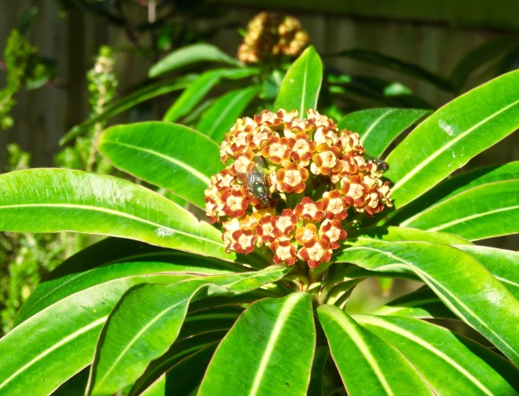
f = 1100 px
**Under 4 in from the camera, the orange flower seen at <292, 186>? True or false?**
False.

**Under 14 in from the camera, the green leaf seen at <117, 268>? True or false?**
True.

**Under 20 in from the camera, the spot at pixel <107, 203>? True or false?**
True.

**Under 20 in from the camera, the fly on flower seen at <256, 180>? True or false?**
True.

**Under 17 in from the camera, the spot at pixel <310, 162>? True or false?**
True.

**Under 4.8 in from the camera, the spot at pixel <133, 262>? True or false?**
False.

